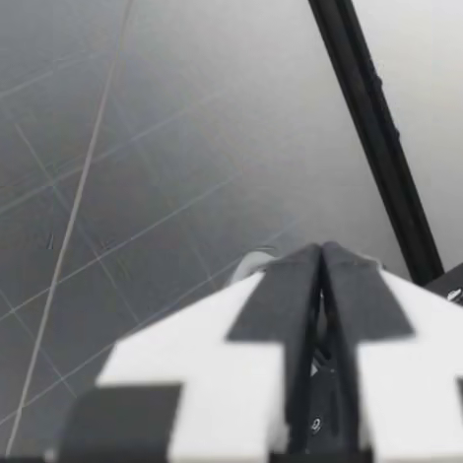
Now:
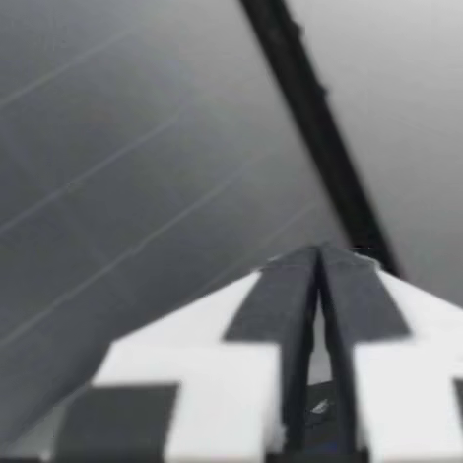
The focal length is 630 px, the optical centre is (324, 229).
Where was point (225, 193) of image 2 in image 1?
[311, 217]
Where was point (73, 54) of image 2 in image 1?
[202, 92]
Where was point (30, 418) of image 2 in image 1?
hidden
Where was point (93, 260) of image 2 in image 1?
[203, 266]
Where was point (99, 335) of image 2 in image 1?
hidden
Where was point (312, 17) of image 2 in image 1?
[388, 71]
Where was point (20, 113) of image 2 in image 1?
[159, 137]
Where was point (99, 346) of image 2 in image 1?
hidden
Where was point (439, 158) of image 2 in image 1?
out of view
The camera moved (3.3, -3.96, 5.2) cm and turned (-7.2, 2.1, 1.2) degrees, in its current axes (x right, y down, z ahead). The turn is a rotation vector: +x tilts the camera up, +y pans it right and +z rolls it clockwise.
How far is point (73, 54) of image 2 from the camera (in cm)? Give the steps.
In image 1: (202, 92)
Lens distortion: small
Without the rotation = (202, 92) rotated by (7.2, -2.1, -1.2) degrees = (169, 8)
Shift in x = 169 - 73 = 96 px
Pixels from centre = 169 - 324 = -155 px
Depth = (focal length * move right - pixels from centre * move ahead) / shift = (630 * 3.3 - (-155) * 5.2) / 96 = (2079 - (-806)) / 96 = 2885 / 96 = 30.1 cm
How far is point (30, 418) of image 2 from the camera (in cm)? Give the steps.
In image 1: hidden, so can't triangulate
Estimated depth ≈ 32.4 cm
